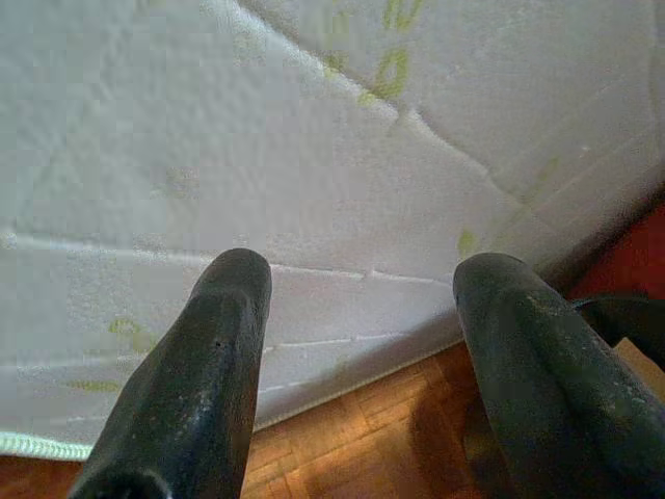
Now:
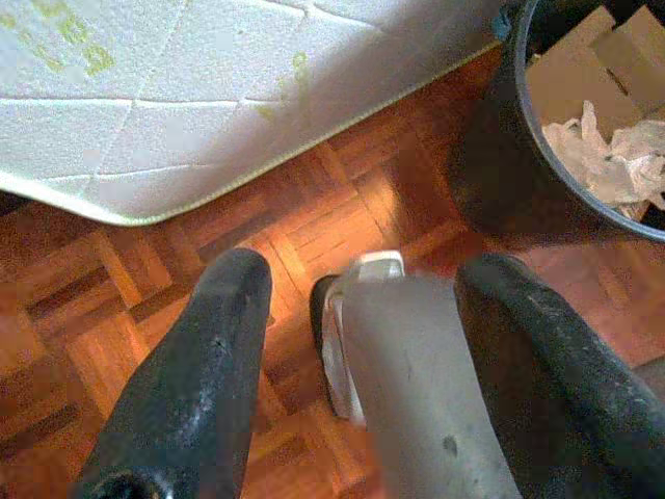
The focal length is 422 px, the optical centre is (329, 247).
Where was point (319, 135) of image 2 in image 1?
[347, 388]
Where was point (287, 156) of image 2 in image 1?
[316, 400]
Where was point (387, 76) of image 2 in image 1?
[411, 350]
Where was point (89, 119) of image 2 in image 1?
hidden
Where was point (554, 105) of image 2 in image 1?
hidden
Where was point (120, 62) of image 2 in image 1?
hidden
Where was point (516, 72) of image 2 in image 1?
hidden
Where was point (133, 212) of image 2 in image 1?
hidden
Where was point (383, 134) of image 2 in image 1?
[403, 390]
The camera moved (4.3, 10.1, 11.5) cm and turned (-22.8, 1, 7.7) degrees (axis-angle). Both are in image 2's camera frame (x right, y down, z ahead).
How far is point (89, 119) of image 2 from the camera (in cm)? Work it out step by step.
In image 1: hidden, so can't triangulate
Estimated depth ≈ 32.6 cm
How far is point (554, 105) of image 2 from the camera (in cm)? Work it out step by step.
In image 1: hidden, so can't triangulate
Estimated depth ≈ 47.5 cm
